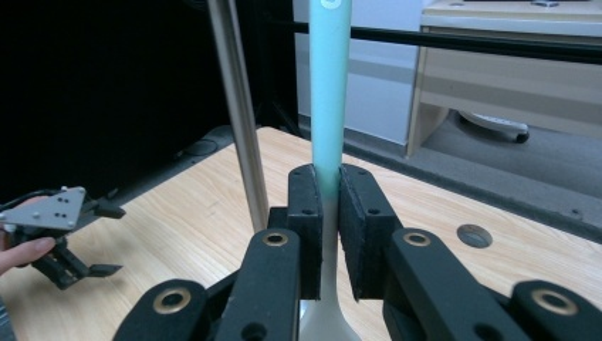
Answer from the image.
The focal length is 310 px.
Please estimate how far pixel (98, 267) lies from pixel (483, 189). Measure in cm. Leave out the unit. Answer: 153.7
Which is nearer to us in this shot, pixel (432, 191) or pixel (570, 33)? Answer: pixel (432, 191)
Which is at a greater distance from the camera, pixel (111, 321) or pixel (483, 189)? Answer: pixel (483, 189)
